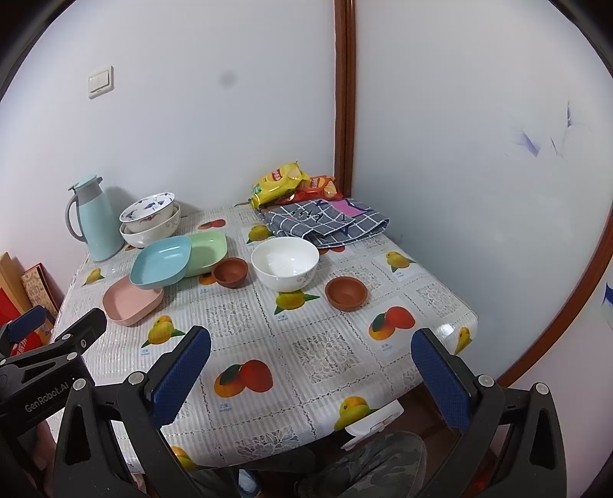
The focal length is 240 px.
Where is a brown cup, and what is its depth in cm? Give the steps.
Location: (345, 293)
Edges: (326, 285), (365, 301)
Apparent size = √((365 - 326)² + (301 - 285)²) = 42 px
True size ≈ 7.2 cm
Distance from the camera = focal length · true size / apparent size = 240 · 7.2 / 42 = 41.1 cm
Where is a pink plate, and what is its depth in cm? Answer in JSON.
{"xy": [126, 303], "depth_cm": 37.4}
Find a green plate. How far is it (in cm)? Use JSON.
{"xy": [209, 246], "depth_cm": 53.9}
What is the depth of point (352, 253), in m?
0.524
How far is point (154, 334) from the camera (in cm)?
33.1
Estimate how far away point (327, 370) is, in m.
0.303
